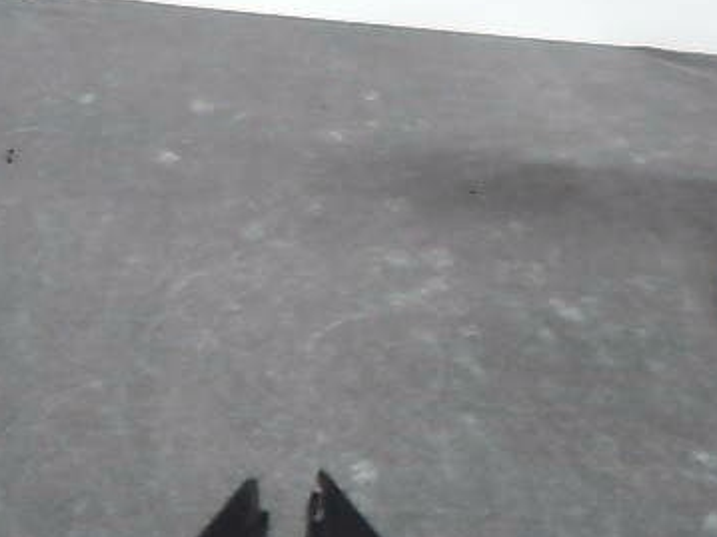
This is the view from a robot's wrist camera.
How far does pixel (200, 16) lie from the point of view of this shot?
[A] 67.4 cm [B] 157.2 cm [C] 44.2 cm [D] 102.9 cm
[A] 67.4 cm
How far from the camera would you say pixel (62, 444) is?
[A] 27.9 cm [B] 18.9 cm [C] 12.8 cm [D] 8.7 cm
[A] 27.9 cm
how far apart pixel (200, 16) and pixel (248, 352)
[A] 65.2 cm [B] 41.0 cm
[B] 41.0 cm
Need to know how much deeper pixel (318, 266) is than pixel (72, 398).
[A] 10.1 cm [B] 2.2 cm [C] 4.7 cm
[A] 10.1 cm
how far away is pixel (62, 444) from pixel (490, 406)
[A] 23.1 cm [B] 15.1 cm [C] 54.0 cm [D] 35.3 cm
[B] 15.1 cm
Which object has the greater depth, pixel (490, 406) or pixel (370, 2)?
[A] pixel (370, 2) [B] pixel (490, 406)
[A] pixel (370, 2)
